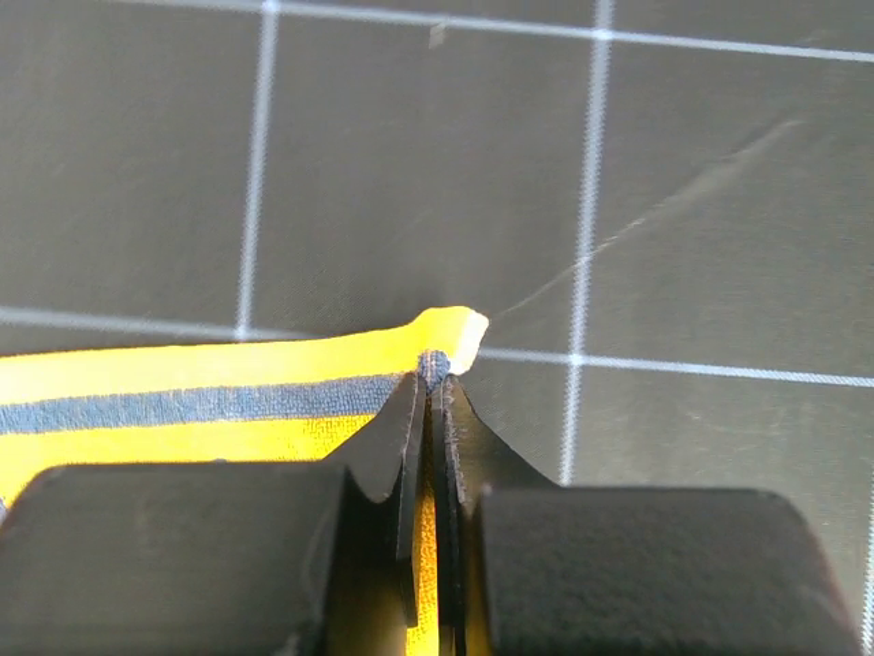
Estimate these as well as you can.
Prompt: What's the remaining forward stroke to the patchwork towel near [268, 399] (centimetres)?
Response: 0.8 cm

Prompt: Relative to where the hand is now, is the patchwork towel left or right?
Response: Left

